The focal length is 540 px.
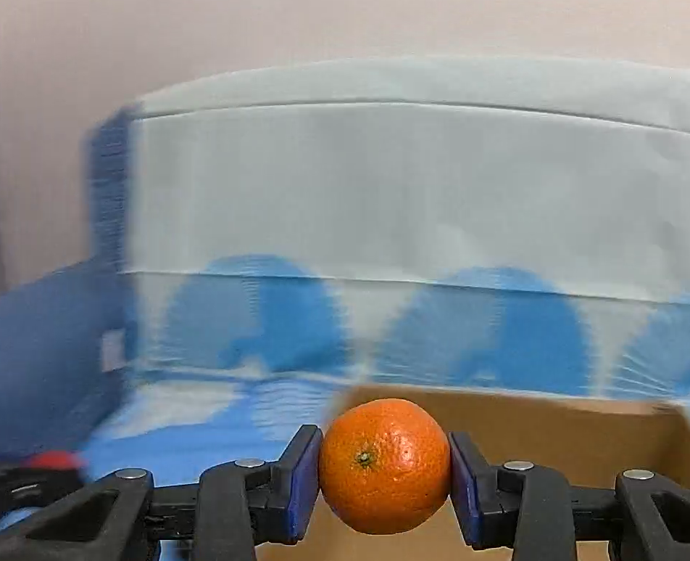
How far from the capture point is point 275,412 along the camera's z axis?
660 millimetres

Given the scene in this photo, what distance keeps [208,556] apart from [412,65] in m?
0.664

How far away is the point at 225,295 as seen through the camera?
0.694 metres

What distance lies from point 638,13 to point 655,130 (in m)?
0.251

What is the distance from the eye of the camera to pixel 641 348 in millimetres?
600

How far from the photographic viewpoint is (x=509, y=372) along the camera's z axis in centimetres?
63.9

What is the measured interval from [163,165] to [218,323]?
0.232m

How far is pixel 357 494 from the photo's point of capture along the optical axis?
112 mm

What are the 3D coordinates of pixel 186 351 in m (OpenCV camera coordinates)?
(-0.217, 0.095, 0.712)

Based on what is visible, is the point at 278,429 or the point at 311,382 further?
the point at 311,382

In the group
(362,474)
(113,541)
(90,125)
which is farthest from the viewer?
(90,125)

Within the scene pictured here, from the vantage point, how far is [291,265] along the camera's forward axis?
0.678 m

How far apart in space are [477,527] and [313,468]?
41mm

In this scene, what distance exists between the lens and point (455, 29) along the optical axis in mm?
739

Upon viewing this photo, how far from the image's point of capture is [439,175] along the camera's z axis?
636 millimetres

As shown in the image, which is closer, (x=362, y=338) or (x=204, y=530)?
(x=204, y=530)

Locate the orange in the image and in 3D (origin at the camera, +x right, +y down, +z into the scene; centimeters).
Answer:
[385,466], at (0.9, 4.0, 11.3)

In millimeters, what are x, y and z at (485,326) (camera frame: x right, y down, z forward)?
(170, 55, 636)
